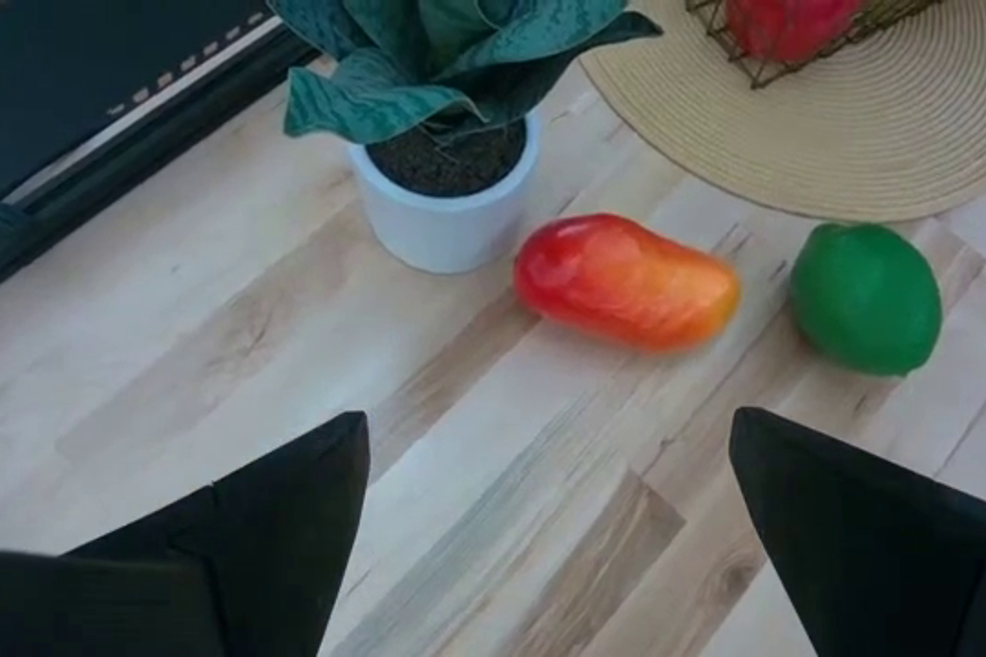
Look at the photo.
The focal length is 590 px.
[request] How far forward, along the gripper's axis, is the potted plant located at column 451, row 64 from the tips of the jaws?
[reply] Roughly 14.6 cm.
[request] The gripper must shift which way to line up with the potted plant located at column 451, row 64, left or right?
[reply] Left.
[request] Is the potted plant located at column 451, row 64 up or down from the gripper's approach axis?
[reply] Up.
